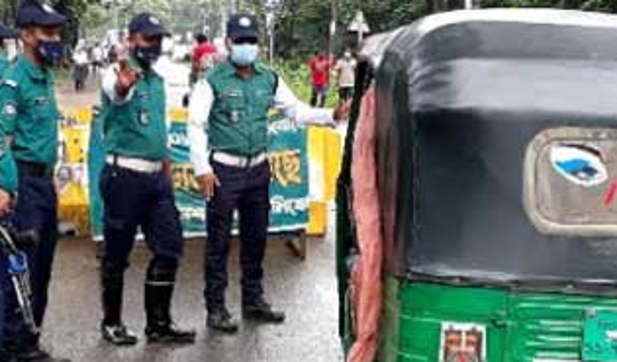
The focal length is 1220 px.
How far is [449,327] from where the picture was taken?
13.0 ft

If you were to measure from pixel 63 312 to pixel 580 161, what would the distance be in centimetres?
467

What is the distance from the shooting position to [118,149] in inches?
272

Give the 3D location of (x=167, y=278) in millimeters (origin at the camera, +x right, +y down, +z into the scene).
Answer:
(-835, 579, 7185)

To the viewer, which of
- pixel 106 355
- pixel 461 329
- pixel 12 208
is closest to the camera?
pixel 461 329

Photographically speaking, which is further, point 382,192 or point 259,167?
point 259,167

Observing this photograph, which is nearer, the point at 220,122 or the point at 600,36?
the point at 600,36

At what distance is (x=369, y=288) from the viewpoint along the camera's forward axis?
4.37 meters

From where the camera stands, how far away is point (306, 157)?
35.6ft

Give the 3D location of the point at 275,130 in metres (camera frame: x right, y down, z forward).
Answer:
(-0.30, -0.45, 10.92)

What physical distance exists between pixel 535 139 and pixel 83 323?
427 centimetres

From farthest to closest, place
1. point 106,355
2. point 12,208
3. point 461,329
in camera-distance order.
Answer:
point 106,355
point 12,208
point 461,329

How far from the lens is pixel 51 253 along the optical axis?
6.55m

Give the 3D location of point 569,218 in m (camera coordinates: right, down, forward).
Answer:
(0.86, 0.13, 4.13)

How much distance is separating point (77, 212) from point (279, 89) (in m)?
4.08

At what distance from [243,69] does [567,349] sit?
3.78 meters

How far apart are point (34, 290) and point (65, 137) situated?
5219 mm

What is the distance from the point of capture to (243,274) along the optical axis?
7.93m

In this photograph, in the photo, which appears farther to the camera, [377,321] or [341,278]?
[341,278]

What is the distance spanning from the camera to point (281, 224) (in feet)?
34.6

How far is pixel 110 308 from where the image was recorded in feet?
23.7

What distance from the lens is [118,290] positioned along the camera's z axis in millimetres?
7169

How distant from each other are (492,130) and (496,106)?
3.1 inches
